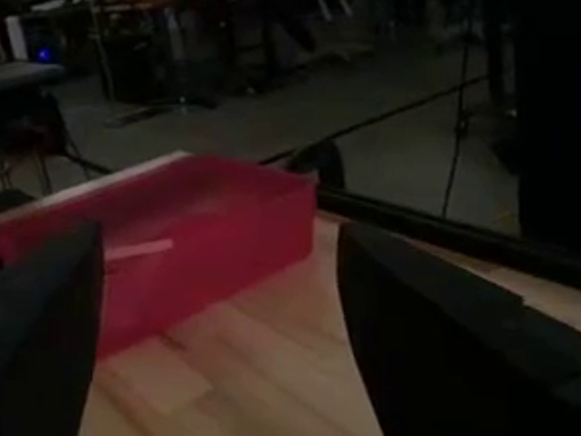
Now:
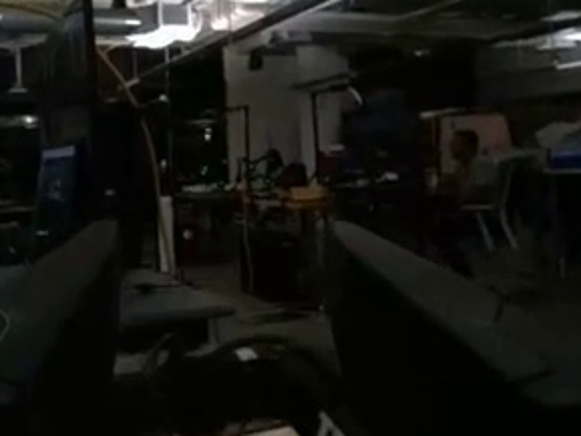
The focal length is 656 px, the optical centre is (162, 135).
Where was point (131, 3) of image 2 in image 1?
out of view
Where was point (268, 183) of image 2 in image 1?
out of view
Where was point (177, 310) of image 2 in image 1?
[5, 81]
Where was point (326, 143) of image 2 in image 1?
out of view
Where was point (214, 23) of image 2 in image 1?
out of view
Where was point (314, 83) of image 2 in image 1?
out of view
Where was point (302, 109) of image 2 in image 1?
out of view
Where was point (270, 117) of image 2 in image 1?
out of view
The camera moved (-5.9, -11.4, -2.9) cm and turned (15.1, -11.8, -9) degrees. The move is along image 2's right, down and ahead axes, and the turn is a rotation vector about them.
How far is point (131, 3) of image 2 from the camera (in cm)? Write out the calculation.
Same point in image 1: out of view, so can't triangulate
Estimated depth ≈ 541.7 cm
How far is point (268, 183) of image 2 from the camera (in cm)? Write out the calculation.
Same point in image 1: out of view, so can't triangulate
Estimated depth ≈ 518.6 cm
